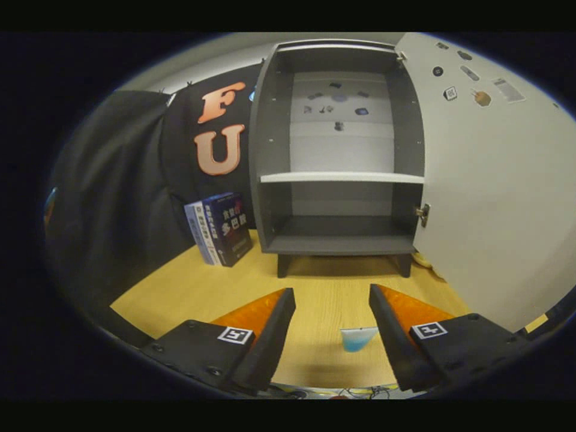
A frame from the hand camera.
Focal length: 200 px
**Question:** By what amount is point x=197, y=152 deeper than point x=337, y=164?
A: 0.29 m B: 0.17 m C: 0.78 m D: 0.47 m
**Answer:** A

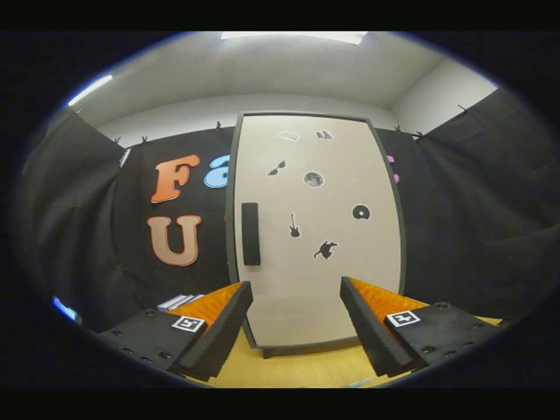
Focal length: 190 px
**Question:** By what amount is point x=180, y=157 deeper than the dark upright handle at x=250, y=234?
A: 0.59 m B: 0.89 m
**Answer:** A

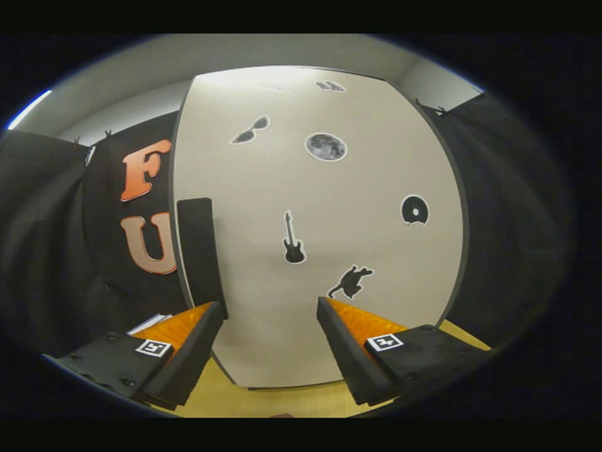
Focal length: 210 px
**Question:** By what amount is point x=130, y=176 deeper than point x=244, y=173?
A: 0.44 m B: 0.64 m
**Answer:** A

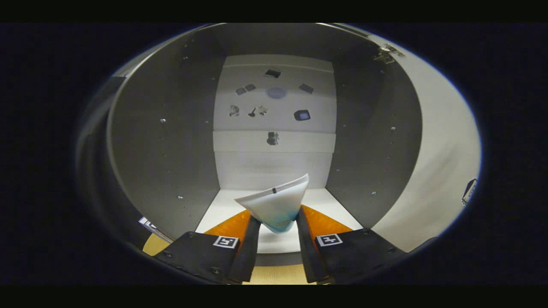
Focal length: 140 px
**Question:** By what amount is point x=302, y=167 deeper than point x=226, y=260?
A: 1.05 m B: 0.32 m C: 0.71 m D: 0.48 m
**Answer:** B

